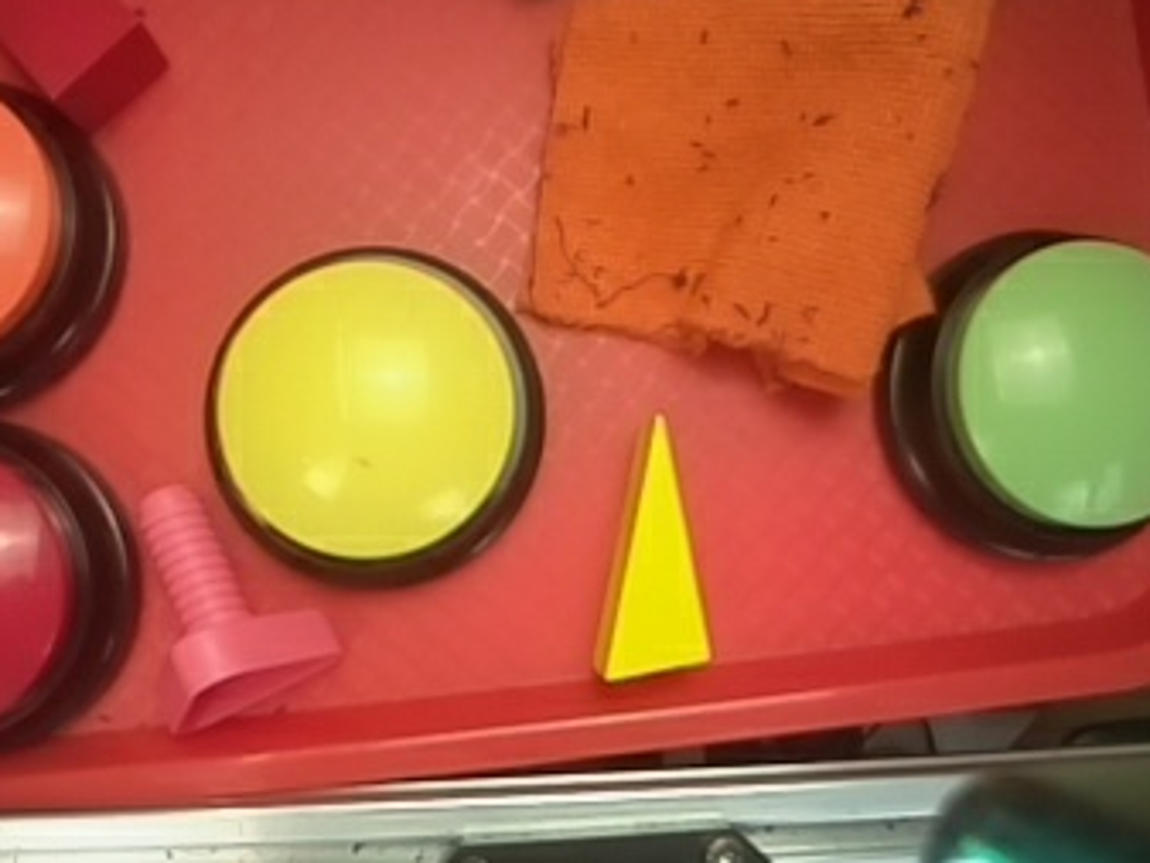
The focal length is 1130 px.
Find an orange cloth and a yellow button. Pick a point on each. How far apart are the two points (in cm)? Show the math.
Orange cloth: at (759, 162), depth: about 27.3 cm
Yellow button: at (373, 414), depth: about 26.6 cm
Gap across the image: about 11.2 cm
Depth gap = 27.3 - 26.6 = 0.7 cm
Total distance = sqrt(gap across the image^2 + depth gap^2) = sqrt(11.2^2 + 0.7^2) = 11.2 cm
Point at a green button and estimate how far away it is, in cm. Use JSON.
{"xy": [1073, 383], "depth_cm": 26.8}
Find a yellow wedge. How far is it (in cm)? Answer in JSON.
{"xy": [653, 574], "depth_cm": 27.7}
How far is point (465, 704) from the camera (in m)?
0.29
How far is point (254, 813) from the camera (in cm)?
28.4
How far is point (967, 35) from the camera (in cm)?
24.7
